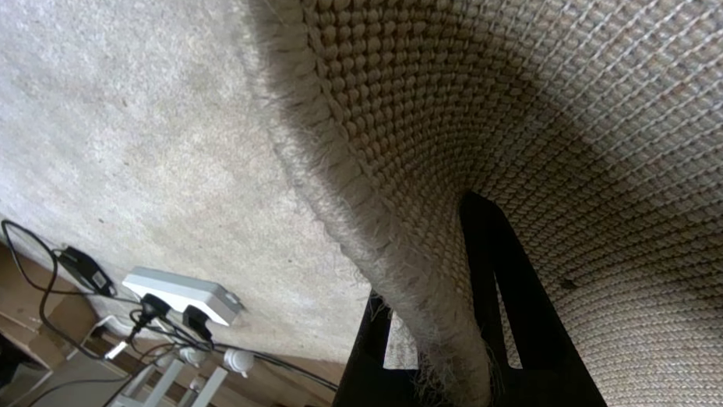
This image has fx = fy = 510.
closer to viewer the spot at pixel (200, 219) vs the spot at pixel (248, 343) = The spot at pixel (200, 219)
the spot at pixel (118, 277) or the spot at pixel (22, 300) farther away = The spot at pixel (22, 300)
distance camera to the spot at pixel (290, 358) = 784 mm
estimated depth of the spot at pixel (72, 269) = 843 mm
